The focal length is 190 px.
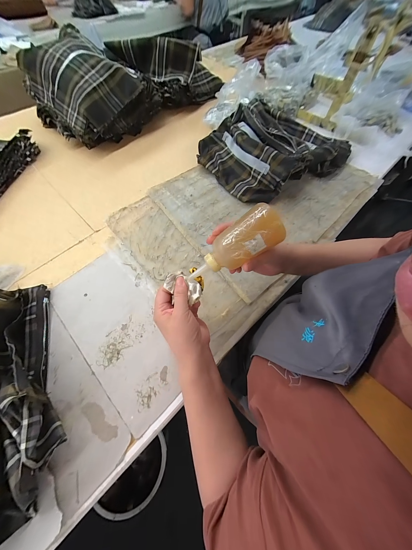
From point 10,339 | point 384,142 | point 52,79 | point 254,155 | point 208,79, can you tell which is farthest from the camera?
point 208,79

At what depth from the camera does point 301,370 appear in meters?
0.20

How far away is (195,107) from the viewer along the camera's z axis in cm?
80.3

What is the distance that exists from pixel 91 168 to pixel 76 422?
70.3cm

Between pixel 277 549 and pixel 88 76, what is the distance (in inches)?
39.17

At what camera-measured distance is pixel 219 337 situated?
1.235 feet

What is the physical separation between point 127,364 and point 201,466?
19.9 centimetres

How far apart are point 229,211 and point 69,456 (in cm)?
59.6

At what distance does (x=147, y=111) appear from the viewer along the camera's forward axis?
2.292 ft

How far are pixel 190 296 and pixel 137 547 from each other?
165.2cm

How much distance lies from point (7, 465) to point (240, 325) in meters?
0.40

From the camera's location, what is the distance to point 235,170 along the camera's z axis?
587 millimetres

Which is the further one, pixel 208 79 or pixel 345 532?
pixel 208 79

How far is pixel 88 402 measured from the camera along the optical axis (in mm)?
331

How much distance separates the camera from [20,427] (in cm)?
26.5

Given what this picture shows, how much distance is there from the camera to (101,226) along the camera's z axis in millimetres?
519

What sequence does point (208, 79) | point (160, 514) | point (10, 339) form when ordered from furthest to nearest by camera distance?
1. point (160, 514)
2. point (208, 79)
3. point (10, 339)

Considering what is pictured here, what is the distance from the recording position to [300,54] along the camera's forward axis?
2.302ft

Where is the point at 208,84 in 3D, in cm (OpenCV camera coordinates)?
(1.0, -82.8, 81.6)

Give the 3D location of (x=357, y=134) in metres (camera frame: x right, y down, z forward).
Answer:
(0.570, -0.530, 0.708)

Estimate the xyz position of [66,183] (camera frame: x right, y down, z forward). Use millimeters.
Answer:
(-442, -290, 596)

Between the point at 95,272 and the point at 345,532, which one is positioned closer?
the point at 345,532

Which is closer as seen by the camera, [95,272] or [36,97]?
[95,272]
